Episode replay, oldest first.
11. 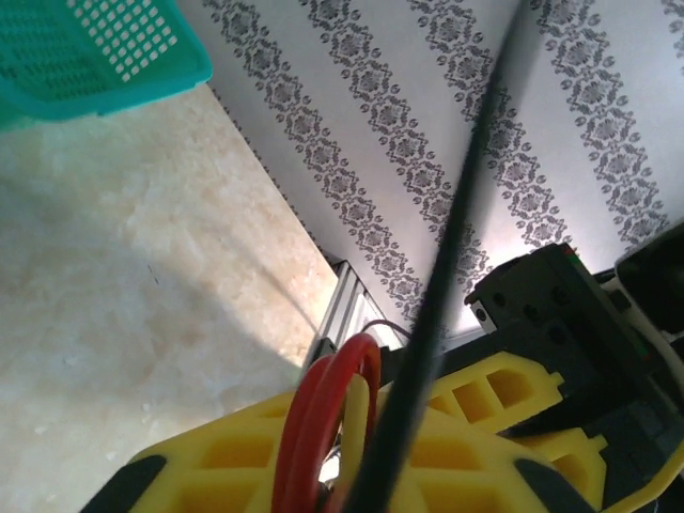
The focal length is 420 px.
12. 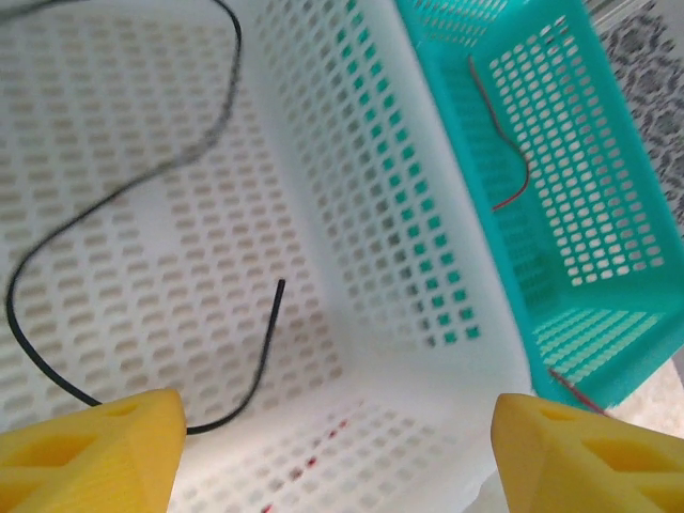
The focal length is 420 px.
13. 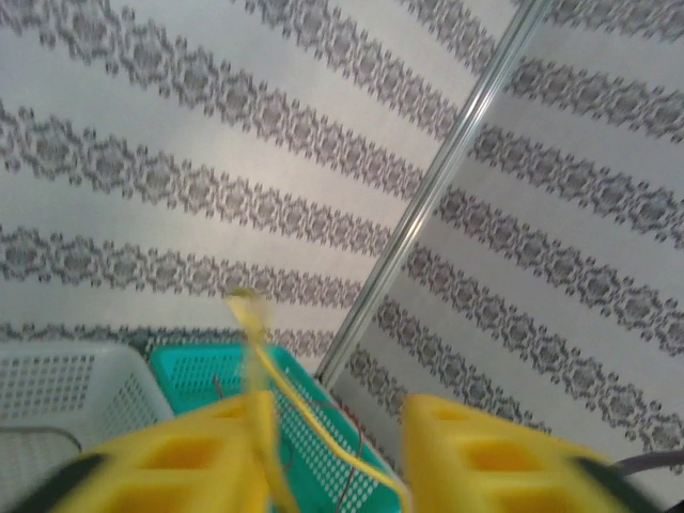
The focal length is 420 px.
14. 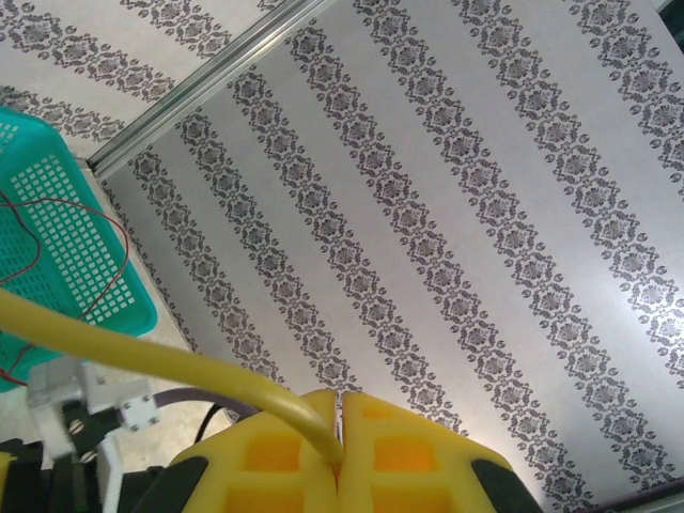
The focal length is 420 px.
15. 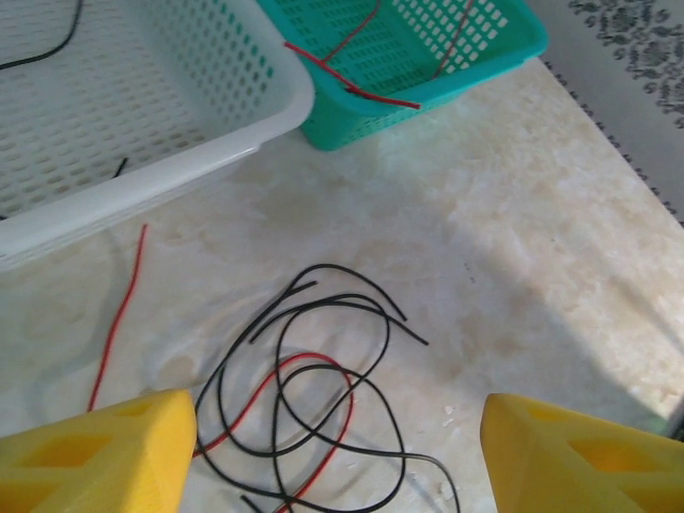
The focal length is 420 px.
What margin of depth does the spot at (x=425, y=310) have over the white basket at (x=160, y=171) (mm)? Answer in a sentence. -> The depth gap between the white basket at (x=160, y=171) and the farther spot at (x=425, y=310) is 140 mm.
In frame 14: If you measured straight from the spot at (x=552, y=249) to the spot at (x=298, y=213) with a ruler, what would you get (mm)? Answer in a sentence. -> Between the spot at (x=552, y=249) and the spot at (x=298, y=213), the distance is 441 mm.
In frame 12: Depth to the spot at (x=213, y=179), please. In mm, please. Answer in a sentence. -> From the lens, the spot at (x=213, y=179) is about 259 mm away.
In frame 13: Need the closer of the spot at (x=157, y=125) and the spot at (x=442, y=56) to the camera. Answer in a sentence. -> Of the spot at (x=157, y=125) and the spot at (x=442, y=56), the shallower in depth is the spot at (x=157, y=125).
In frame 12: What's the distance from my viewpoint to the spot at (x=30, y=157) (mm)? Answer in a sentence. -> The spot at (x=30, y=157) has a depth from the camera of 210 mm.
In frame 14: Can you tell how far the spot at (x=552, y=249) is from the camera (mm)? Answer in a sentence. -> The spot at (x=552, y=249) has a depth from the camera of 685 mm.
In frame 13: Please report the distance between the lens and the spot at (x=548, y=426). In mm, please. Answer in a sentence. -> Relative to the camera, the spot at (x=548, y=426) sits at a depth of 680 mm.
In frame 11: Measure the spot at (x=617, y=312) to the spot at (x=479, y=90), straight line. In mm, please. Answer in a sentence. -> As the crow flies, the spot at (x=617, y=312) to the spot at (x=479, y=90) is 566 mm.
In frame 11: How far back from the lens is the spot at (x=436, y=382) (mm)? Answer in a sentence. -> The depth of the spot at (x=436, y=382) is 124 mm.
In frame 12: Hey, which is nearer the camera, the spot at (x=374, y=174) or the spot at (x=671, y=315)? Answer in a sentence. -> Of the spot at (x=374, y=174) and the spot at (x=671, y=315), the one in front from the camera's view is the spot at (x=374, y=174).
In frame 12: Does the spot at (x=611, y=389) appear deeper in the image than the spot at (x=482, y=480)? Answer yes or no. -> Yes.
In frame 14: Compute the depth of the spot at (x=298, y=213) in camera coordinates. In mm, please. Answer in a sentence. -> Seen from the camera, the spot at (x=298, y=213) lies at a depth of 788 mm.
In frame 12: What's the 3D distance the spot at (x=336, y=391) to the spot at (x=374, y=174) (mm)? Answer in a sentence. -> The spot at (x=336, y=391) and the spot at (x=374, y=174) are 138 mm apart.
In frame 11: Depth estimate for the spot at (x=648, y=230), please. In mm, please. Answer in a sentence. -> Along the camera's viewing axis, the spot at (x=648, y=230) is 671 mm out.
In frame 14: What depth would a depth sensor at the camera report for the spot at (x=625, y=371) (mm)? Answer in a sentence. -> Along the camera's viewing axis, the spot at (x=625, y=371) is 680 mm out.
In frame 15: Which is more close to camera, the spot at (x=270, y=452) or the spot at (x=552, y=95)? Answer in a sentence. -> In the depth comparison of the spot at (x=270, y=452) and the spot at (x=552, y=95), the closer one is the spot at (x=270, y=452).
